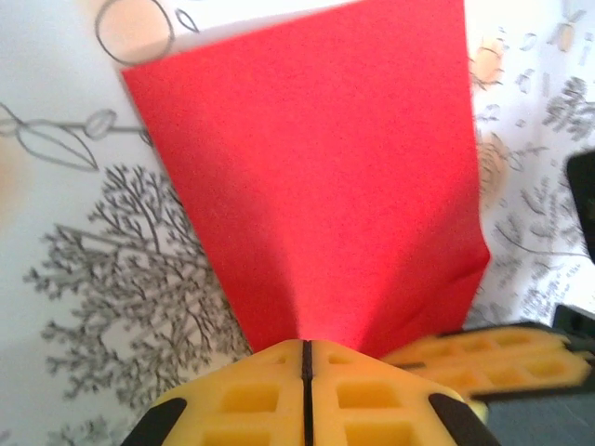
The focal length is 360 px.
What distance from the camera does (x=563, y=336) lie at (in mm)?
113

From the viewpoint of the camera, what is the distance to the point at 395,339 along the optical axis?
0.12 meters

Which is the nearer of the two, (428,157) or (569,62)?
(428,157)

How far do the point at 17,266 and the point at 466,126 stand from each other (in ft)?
0.40

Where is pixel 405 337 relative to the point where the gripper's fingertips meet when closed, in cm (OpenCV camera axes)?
(3.5, 0.6, 3.4)

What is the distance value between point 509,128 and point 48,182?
141mm

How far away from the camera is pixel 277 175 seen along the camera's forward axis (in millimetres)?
85

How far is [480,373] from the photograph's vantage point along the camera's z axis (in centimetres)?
10.0

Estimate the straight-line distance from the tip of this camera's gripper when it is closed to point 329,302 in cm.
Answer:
1.7

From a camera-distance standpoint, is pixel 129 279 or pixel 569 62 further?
pixel 569 62

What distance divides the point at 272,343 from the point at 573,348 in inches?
3.44

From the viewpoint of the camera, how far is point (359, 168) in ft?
0.32

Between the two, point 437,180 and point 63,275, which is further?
point 437,180

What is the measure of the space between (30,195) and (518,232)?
166 mm

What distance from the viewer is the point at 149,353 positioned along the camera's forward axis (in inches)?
3.11

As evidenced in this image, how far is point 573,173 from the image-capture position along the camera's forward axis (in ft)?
0.41

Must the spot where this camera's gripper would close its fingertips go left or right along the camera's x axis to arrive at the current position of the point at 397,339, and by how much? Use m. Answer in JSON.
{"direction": "right", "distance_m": 0.032}

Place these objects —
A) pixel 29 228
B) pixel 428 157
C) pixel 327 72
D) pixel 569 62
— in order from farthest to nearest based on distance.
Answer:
pixel 569 62
pixel 428 157
pixel 327 72
pixel 29 228

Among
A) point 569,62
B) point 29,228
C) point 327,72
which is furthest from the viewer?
point 569,62

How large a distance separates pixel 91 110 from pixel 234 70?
28 millimetres

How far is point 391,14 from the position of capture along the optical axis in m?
0.09

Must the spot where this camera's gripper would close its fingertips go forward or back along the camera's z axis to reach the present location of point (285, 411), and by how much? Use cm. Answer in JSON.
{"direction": "back", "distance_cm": 3.4}

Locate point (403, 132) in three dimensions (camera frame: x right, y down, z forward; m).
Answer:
(0.029, -0.026, 0.103)

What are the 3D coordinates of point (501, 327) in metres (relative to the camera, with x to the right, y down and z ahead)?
(0.071, 0.037, 0.127)

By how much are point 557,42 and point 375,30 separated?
0.09 metres

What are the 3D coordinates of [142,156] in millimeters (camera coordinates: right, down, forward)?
(-30, -13, 69)

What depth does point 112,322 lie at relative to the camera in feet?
0.24
